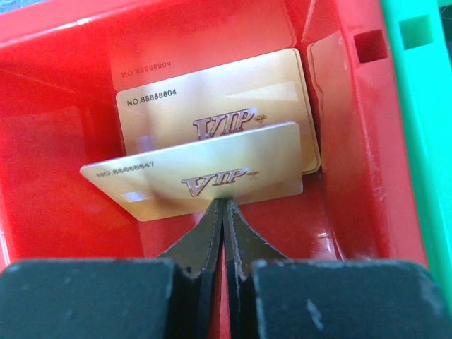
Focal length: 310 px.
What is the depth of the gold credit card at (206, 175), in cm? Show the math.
Physical span ≈ 8.3 cm
Endpoints: (108, 195), (301, 156)
Span in pixels = √((301 − 108)² + (195 − 156)²) = 197 px
Distance = focal length × physical span ÷ span in pixels = 310 × 8.3 ÷ 197 = 13.1 cm
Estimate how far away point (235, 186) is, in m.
0.135
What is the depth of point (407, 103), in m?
0.071
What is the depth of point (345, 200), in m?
0.105
